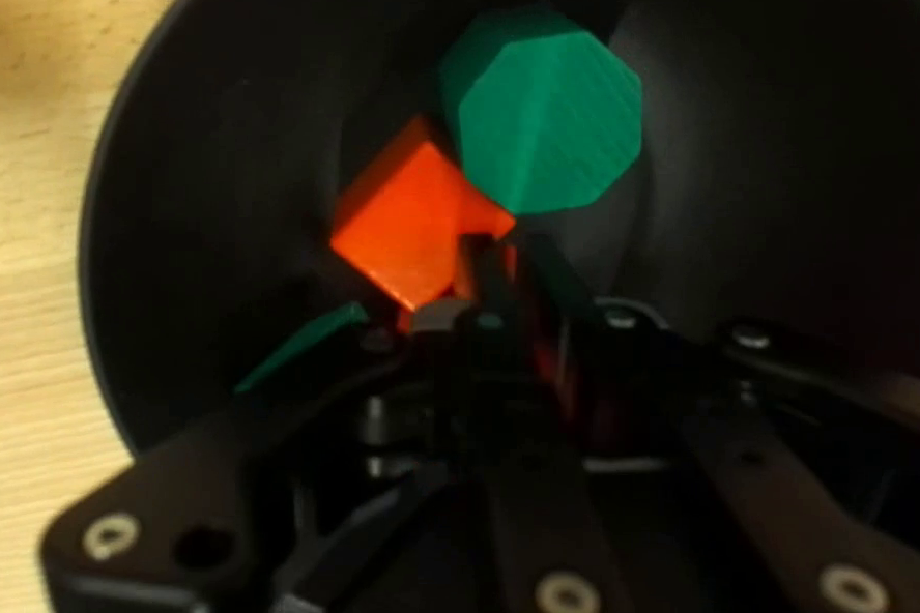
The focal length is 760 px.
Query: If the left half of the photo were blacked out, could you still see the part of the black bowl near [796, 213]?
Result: yes
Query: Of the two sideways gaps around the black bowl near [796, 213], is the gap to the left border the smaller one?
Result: no
